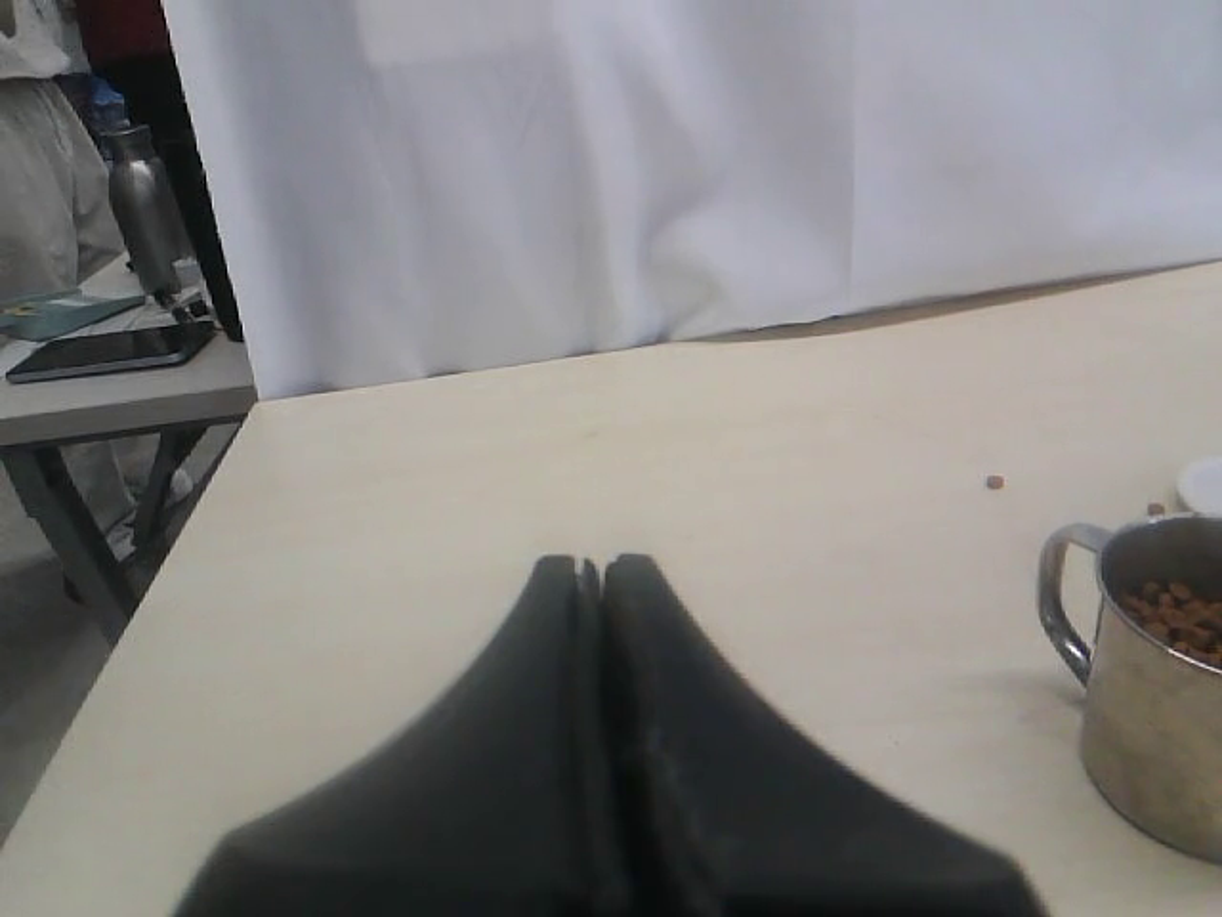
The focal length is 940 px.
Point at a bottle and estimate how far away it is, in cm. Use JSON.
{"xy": [142, 199], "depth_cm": 95.0}
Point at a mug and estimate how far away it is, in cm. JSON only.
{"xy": [1152, 721], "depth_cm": 28.6}
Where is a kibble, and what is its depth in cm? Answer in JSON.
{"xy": [1186, 621], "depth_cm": 31.2}
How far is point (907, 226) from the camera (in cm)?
63.9
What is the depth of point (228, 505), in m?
0.57
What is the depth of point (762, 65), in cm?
59.0
